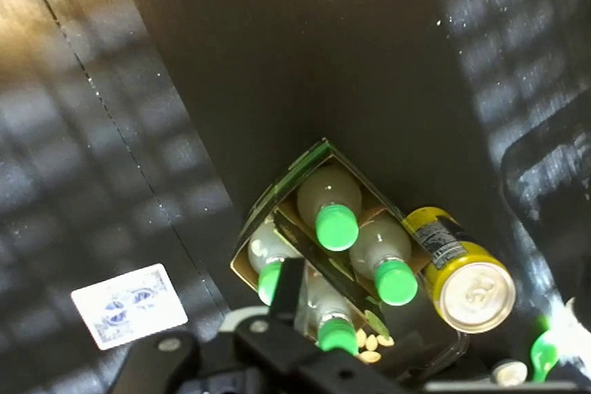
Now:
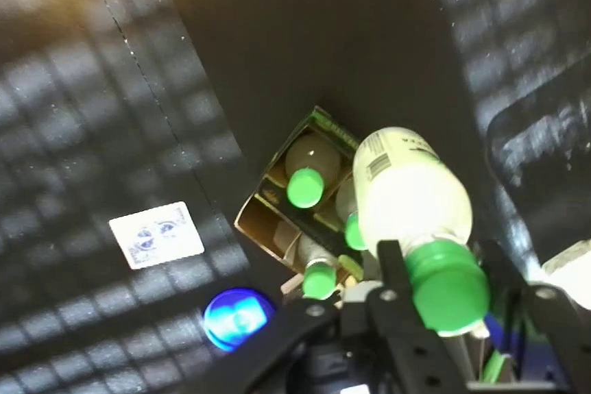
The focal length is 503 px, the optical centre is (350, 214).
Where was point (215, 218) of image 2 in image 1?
[201, 280]
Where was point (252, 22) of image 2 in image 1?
[241, 54]
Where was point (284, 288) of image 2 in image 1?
hidden
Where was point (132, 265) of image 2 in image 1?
[100, 344]
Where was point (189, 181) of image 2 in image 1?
[168, 239]
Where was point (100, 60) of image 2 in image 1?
[58, 103]
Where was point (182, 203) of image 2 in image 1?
[159, 266]
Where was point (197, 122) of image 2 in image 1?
[177, 169]
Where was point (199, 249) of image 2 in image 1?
[182, 318]
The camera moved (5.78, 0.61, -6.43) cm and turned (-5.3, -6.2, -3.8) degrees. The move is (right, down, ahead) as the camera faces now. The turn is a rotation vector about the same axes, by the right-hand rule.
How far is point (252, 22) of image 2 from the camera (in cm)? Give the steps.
In image 1: (241, 54)
Lens distortion: small
Corrected for the turn = (241, 54) rotated by (5.3, 6.2, 3.8) degrees = (307, -1)
Shift in x = 307 - 252 = 55 px
Pixels from centre = 307 - 350 = -43 px
Depth = (focal length · move right - pixels from centre · move ahead) / shift = (503 · 5.78 - (-43) · (-6.43)) / 55 = (2907.34 - 276.49) / 55 = 2630.85 / 55 = 47.8 cm
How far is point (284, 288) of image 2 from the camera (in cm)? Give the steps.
In image 1: hidden, so can't triangulate
Estimated depth ≈ 59.6 cm
